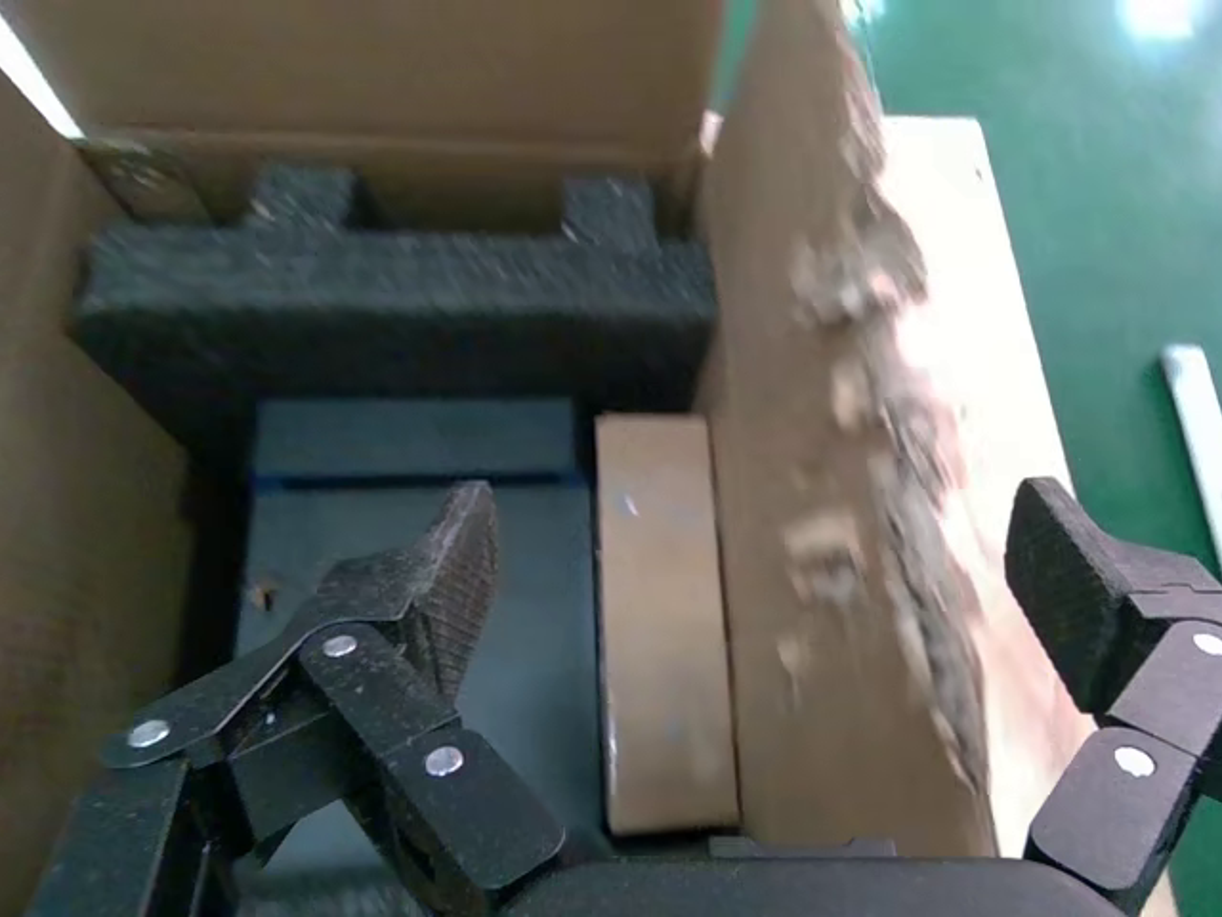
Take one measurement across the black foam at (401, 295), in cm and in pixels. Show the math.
True size ≈ 26.3 cm
Edges: (74, 328), (709, 264)
Apparent size = sqrt((709 - 74)^2 + (328 - 264)^2) = 638 px
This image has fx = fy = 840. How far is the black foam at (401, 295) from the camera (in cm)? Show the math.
Distance from the camera = focal length * true size / apparent size = 840 * 26.3 / 638 = 34.6 cm
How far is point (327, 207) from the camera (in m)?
0.361
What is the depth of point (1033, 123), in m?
1.334
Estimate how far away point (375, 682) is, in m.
0.095
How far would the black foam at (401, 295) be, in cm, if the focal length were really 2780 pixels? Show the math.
Distance from the camera = focal length * true size / apparent size = 2780 * 26.3 / 638 = 114.6 cm
